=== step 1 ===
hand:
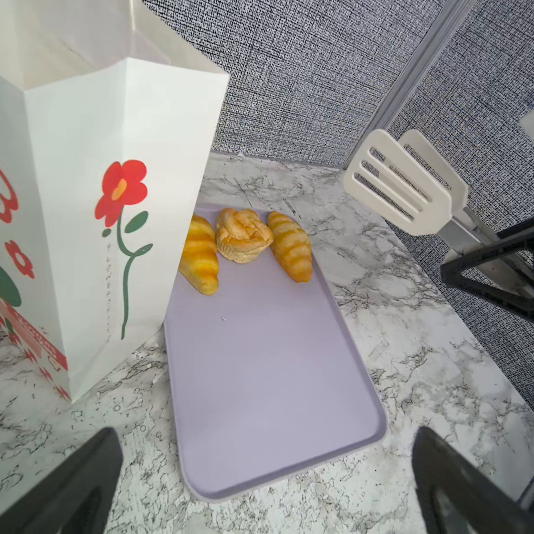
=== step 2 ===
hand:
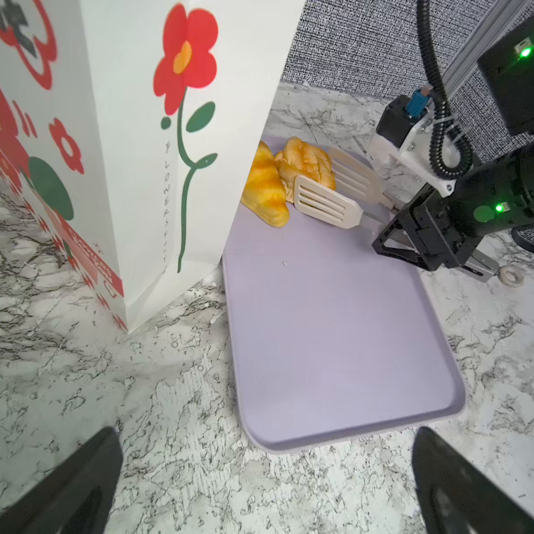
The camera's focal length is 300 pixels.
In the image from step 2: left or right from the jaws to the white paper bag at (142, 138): Left.
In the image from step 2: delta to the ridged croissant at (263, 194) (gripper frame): Right by 0.004 m, up by 0.010 m, forward by 0.286 m.
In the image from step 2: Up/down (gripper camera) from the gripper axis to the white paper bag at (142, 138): Up.
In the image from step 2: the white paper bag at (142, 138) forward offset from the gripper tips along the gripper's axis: 0.074 m.
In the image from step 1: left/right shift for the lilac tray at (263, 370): Right by 0.003 m.
